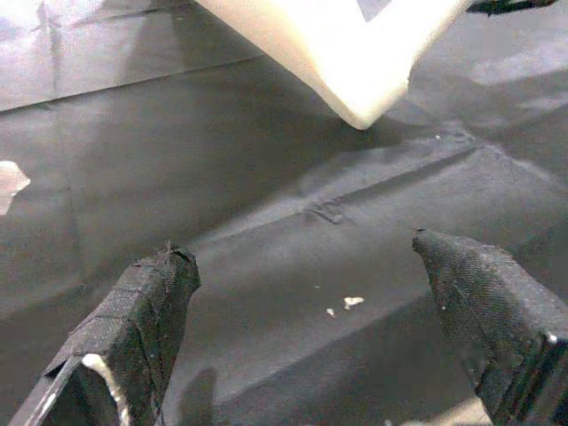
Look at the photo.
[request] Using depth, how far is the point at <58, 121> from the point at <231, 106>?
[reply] 13.7 cm
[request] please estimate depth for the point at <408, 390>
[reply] 15.5 cm
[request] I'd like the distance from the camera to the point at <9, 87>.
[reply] 30.2 cm
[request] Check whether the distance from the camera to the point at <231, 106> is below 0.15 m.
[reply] no
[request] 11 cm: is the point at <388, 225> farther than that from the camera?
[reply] yes
